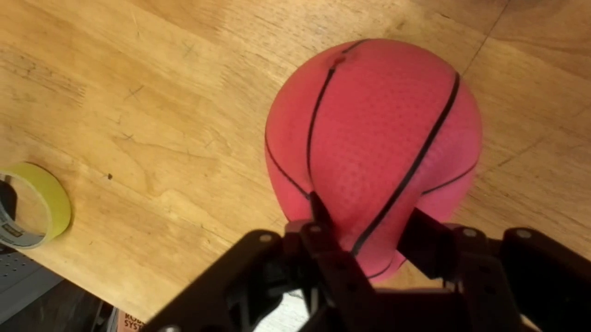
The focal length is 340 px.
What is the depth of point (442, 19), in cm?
20.9
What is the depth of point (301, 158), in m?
0.144
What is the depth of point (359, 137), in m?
0.131
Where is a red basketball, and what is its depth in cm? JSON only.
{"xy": [374, 130], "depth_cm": 12.9}
